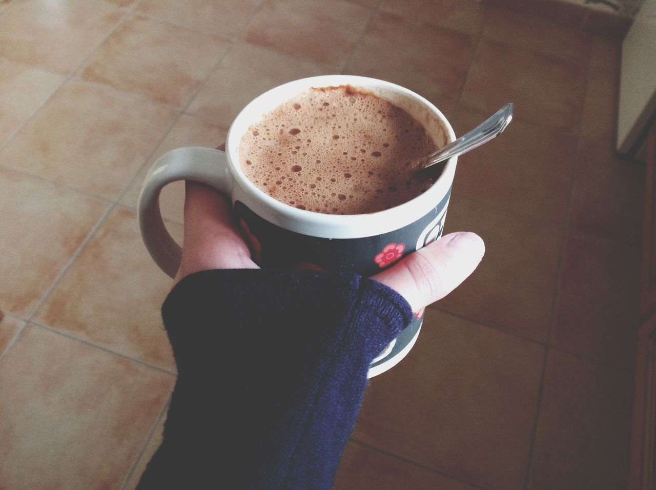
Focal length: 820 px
Prompt: what depth is the metal spoon at
Options: 30 cm | 44 cm
Response: 30 cm

